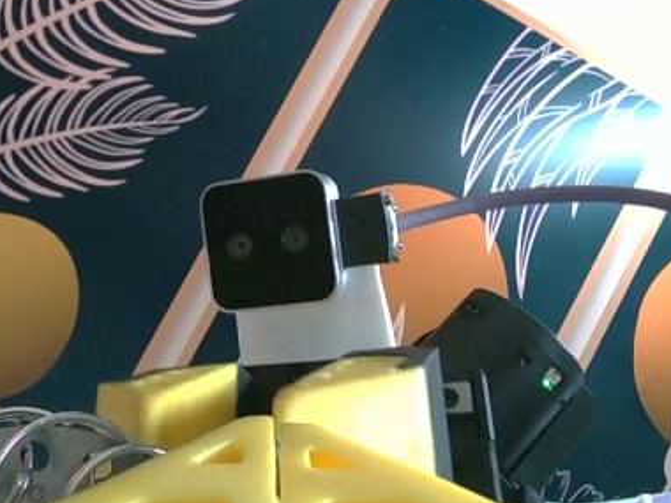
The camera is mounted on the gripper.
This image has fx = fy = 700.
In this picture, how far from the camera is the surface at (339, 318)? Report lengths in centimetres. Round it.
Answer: 22cm.
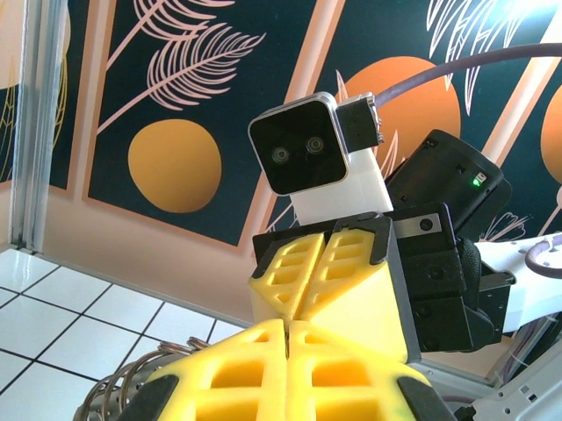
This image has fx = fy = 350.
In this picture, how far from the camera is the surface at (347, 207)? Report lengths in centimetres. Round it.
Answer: 18cm.
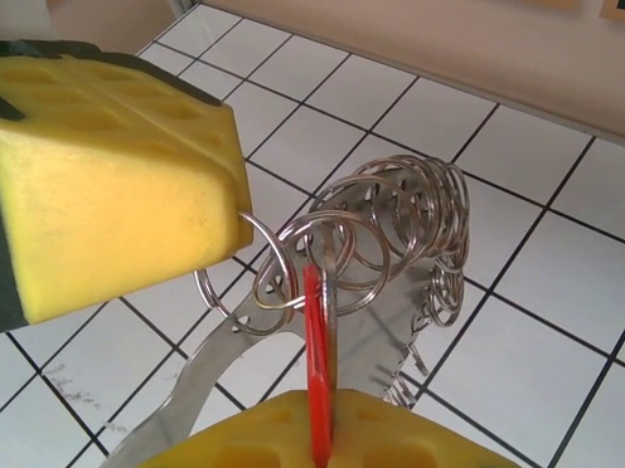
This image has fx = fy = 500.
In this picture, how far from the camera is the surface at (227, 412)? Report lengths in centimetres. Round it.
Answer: 41cm.
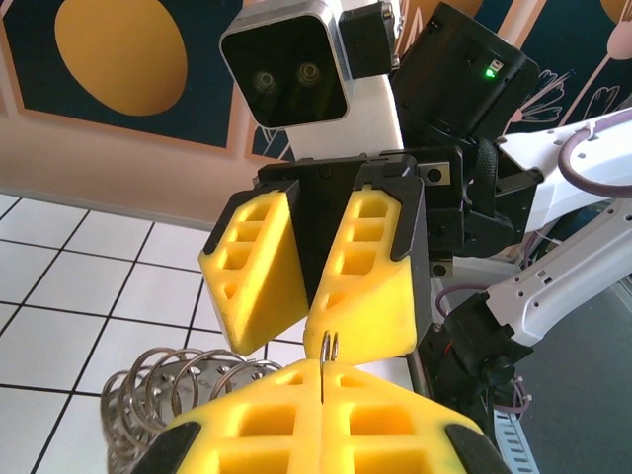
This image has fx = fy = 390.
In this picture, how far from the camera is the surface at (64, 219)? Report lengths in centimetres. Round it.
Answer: 59cm.
